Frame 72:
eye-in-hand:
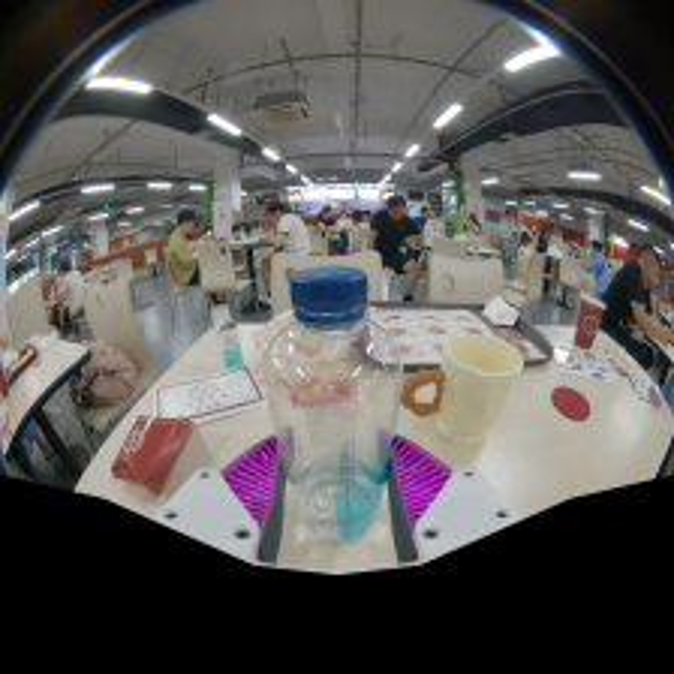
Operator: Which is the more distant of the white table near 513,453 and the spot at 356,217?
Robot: the spot at 356,217
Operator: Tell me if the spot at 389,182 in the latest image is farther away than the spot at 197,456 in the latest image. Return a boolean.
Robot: true
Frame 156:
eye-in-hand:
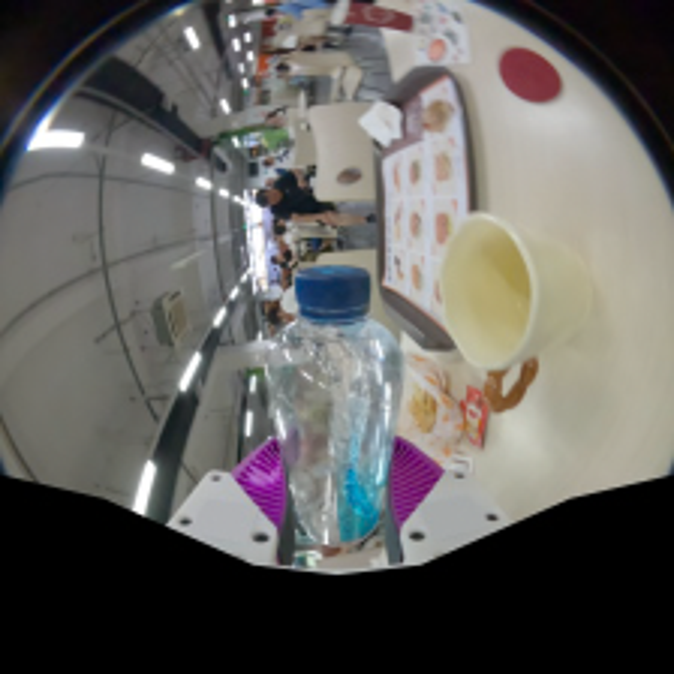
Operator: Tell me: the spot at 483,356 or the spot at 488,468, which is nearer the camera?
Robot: the spot at 483,356
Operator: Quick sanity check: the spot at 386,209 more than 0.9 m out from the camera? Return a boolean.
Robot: false
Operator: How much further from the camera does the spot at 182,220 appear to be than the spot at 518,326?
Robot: 4.517 m
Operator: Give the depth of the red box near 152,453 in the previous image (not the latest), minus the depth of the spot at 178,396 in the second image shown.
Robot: -3.154 m
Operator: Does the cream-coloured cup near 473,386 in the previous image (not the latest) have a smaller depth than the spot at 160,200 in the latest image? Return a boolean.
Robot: true
